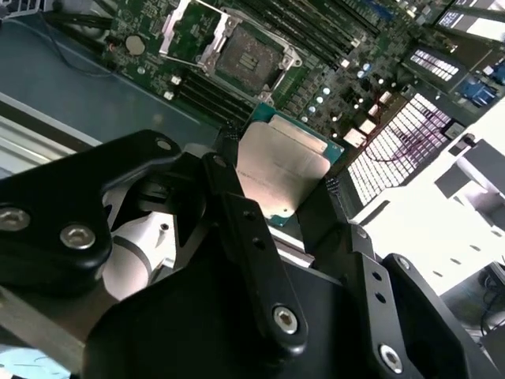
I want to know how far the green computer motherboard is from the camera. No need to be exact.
14 inches
